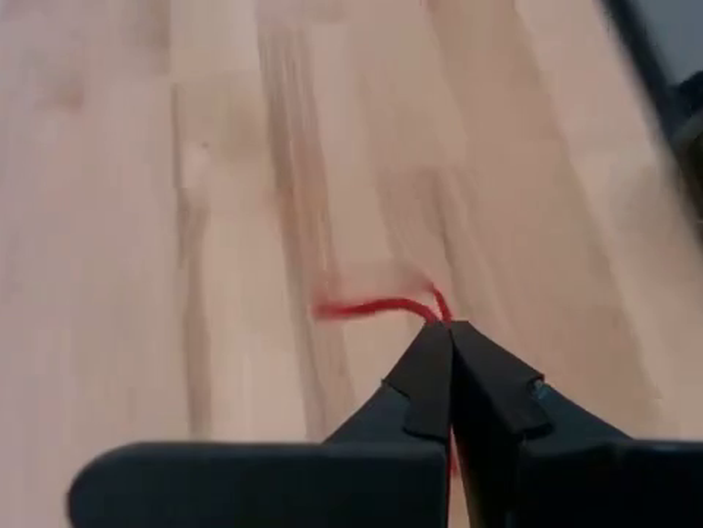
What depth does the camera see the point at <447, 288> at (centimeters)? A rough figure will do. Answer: About 20 centimeters from the camera.
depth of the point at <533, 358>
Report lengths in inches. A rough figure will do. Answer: It's about 7 inches away.
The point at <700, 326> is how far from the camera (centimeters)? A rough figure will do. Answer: It's 18 centimeters away.
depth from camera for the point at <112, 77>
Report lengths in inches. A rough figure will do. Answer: It's 10 inches away.
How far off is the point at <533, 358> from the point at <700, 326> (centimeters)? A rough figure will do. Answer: ~7 centimeters
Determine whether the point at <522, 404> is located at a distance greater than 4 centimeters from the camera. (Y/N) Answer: Y
